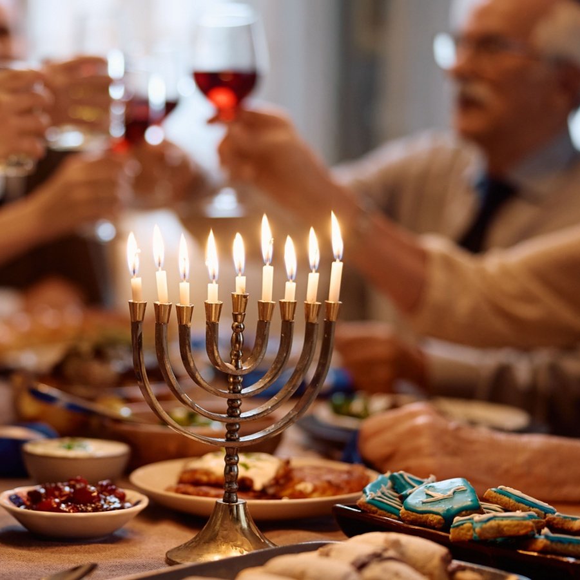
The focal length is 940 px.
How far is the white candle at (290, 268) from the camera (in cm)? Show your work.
Opposite edges: (290, 237), (290, 301)
Real size ~ 6.2 cm
Apparent size = 301 - 237 = 64 px
Depth = focal length * real size / apparent size = 940 * 6.2 / 64 = 91.1 cm
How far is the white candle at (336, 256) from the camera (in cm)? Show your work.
Opposite edges: (337, 218), (334, 302)
Real size ~ 8.4 cm
Apparent size = sqrt((337 - 334)**2 + (302 - 218)**2) = 84 px
Depth = focal length * real size / apparent size = 940 * 8.4 / 84 = 94.0 cm
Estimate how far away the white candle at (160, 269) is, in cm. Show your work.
Opposite edges: (156, 225), (162, 304)
Real size ~ 7.7 cm
Apparent size = sqrt((162 - 156)**2 + (304 - 225)**2) = 79 px
Depth = focal length * real size / apparent size = 940 * 7.7 / 79 = 91.6 cm
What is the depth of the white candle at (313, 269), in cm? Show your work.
Opposite edges: (314, 228), (311, 303)
Real size ~ 7.4 cm
Apparent size = sqrt((314 - 311)**2 + (303 - 228)**2) = 75 px
Depth = focal length * real size / apparent size = 940 * 7.4 / 75 = 92.7 cm
